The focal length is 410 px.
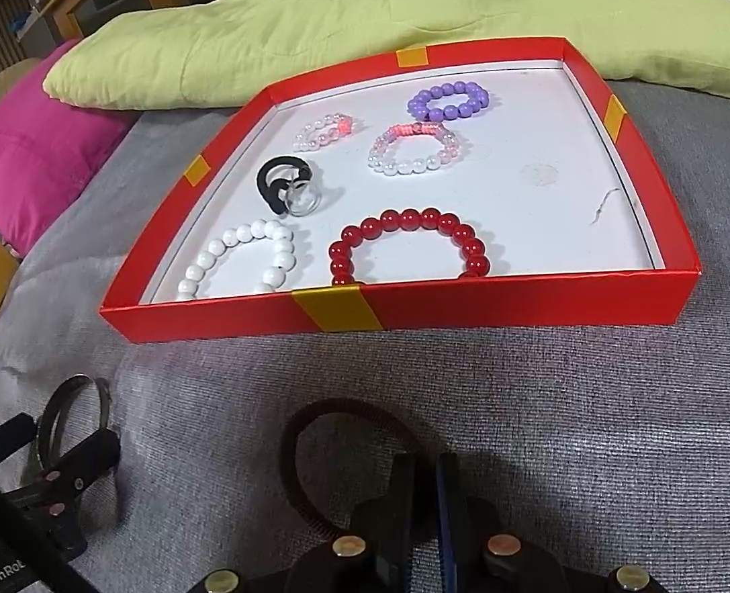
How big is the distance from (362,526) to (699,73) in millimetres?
400

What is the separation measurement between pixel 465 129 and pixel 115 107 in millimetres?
445

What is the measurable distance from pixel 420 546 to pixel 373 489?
0.02m

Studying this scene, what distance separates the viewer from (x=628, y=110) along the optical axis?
0.754ft

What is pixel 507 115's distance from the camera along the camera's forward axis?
0.24 meters

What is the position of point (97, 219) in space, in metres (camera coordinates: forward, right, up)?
(0.355, -0.275, 0.088)

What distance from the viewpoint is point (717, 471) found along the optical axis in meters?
0.08

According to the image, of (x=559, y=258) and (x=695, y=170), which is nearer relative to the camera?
(x=559, y=258)

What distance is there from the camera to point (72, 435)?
0.18 meters

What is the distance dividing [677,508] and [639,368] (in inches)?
1.98

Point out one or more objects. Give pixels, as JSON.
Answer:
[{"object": "dark red hair band", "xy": [307, 422]}]

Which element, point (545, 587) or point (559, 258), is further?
point (559, 258)

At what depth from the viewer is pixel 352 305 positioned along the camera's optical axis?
0.14 metres

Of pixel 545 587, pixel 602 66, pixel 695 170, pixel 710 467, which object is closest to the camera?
pixel 545 587

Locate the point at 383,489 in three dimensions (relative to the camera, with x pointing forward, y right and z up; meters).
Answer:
(0.117, 0.005, -0.059)

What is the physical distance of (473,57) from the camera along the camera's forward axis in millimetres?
292

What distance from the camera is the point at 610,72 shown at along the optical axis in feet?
0.86

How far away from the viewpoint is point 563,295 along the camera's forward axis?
0.400ft
